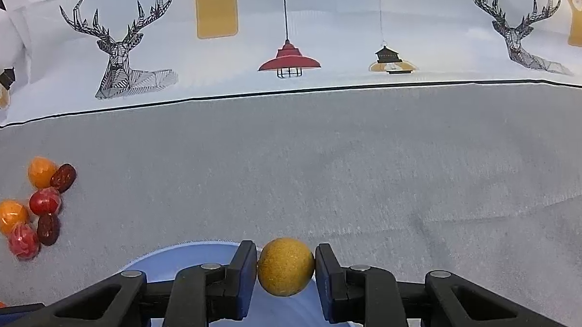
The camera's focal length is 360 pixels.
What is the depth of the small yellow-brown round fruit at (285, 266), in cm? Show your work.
True span ≈ 2.3 cm
Edges: (276, 295), (294, 239)
Span in pixels = √((294 - 276)² + (295 - 239)²) = 59 px
Distance from the camera = focal length × true span / span in pixels = 360 × 2.3 / 59 = 14.0 cm
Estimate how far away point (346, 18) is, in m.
0.477
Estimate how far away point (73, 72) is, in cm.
48.4
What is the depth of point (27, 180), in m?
0.341
